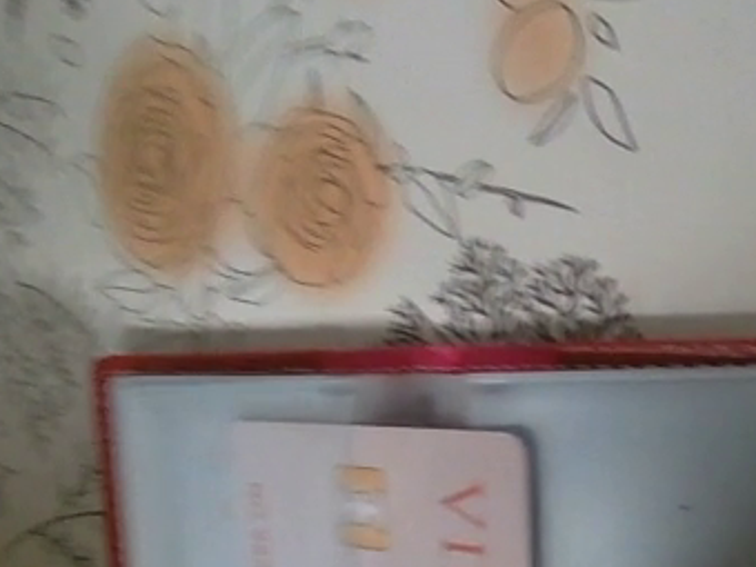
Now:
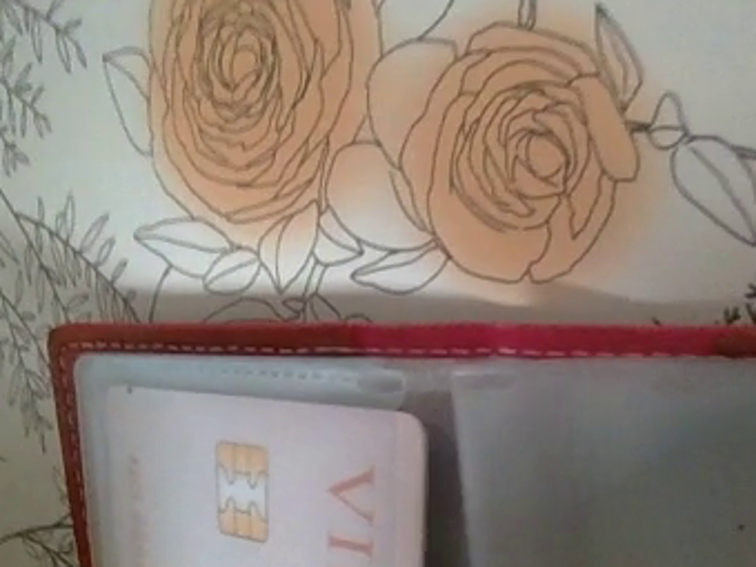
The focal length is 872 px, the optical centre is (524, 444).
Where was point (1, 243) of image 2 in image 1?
[10, 306]
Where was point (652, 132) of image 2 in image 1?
[390, 170]
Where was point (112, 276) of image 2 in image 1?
[84, 320]
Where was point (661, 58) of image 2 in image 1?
[390, 121]
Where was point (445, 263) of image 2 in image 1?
[283, 278]
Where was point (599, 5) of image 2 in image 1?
[351, 90]
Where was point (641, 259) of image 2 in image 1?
[393, 257]
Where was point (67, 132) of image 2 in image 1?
[50, 218]
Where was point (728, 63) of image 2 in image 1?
[426, 119]
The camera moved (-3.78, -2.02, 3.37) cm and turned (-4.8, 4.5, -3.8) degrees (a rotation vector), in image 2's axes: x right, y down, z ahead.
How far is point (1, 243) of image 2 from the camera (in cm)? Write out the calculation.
Match in image 1: (10, 306)
Lens distortion: too large to triangulate
Depth by eye ≈ 14.1 cm
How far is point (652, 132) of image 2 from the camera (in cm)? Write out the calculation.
Match in image 1: (390, 170)
Lens distortion: small
Corrected for the turn = (390, 170) rotated by (4.8, -4.5, 3.8) degrees = (335, 71)
Shift in x = 335 - 652 = -317 px
Pixels from centre = 335 - 524 = -189 px
Depth = (focal length × move right - pixels from centre × move ahead) / shift = (872 × (-3.78) - (-189) × 3.37) / (-317) = (-3296.16 - (-636.93)) / (-317) = -2659.23 / (-317) = 8.4 cm
